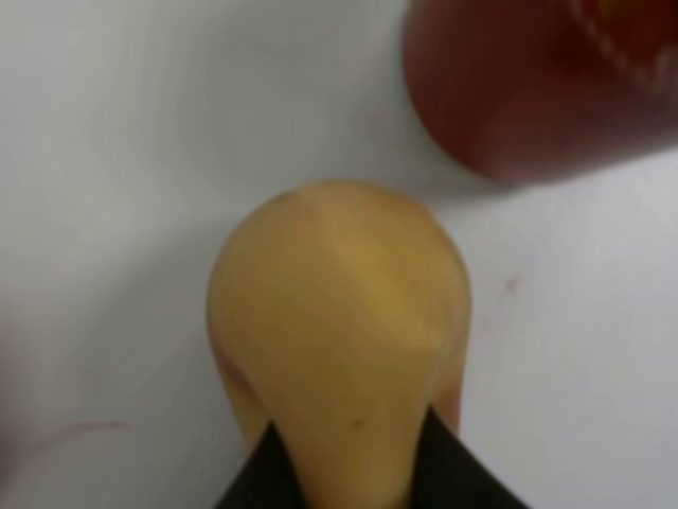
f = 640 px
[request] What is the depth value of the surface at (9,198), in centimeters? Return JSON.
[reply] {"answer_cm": 14.4}
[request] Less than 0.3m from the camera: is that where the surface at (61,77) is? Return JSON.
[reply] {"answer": true}
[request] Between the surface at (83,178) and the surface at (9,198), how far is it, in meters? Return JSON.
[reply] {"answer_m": 0.016}
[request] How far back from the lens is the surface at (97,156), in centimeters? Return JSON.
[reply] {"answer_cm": 14.7}
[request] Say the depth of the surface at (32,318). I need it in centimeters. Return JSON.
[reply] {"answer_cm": 14.4}
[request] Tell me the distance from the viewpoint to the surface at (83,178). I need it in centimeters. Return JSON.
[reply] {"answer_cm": 14.6}
